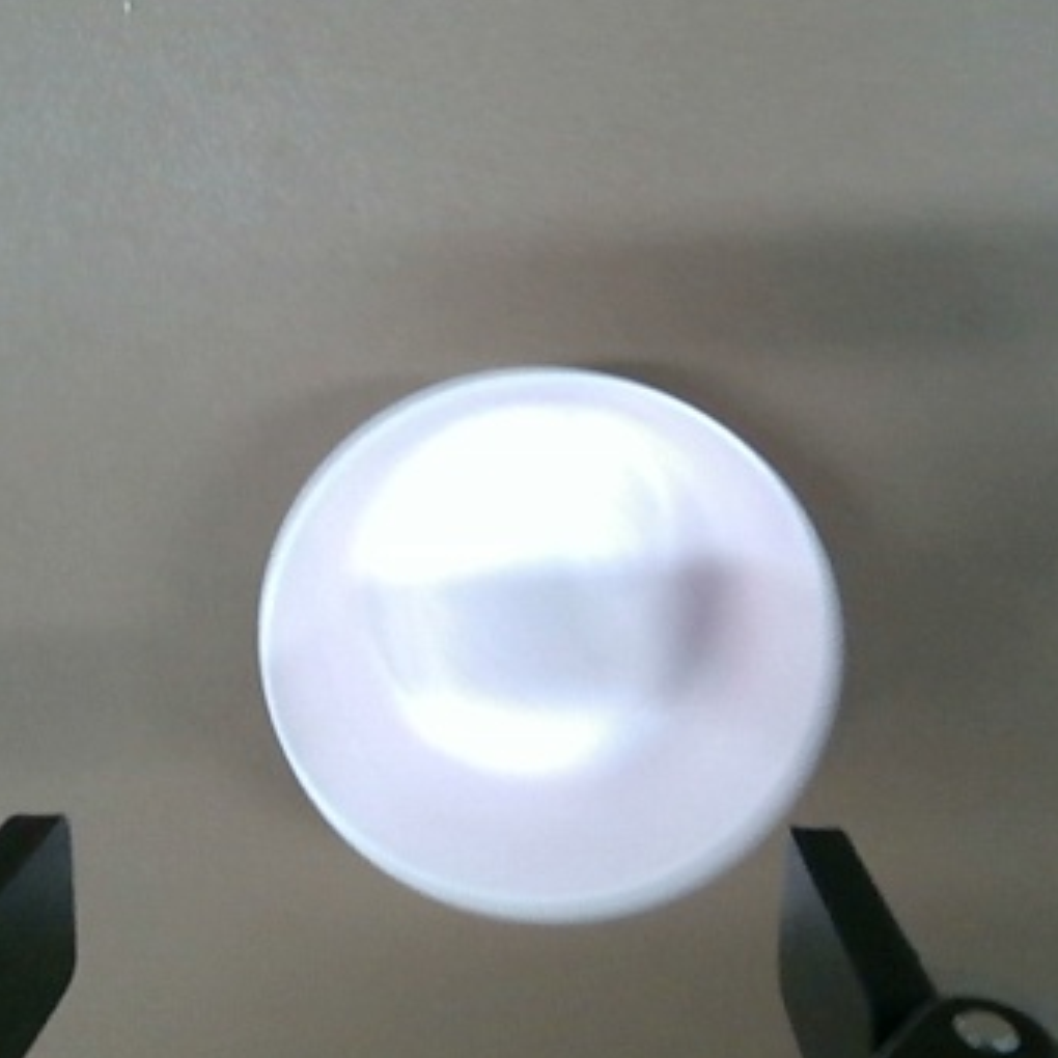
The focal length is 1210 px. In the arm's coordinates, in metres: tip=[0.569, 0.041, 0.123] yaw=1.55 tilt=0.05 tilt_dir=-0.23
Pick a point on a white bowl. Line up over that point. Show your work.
White bowl: pixel (552, 611)
Where the gripper would land: (467, 629)
Error right in the picture: about 0.020 m
Error up in the picture: about 0.003 m
Picture right, in the arm's axes = (cos(yaw), sin(yaw)) = (cos(1.55), sin(1.55)) = (0.021, 1.000)
Picture up, in the arm's axes = (-sin(yaw), cos(yaw)) = (-1.000, 0.021)
Move = error right * picture right + error up * picture up = 0.020 * (0.021, 1.000) + 0.003 * (-1.000, 0.021) = (-0.003, 0.020) m
New position = tip + move = (0.569, 0.041) + (-0.003, 0.020) = (0.566, 0.061) m
Distance to move = sqrt((-0.003)^2 + 0.020^2) = 0.02022 m
Lined up to begin with (within 0.02 m)? 0.02022 >= 0.02, so no
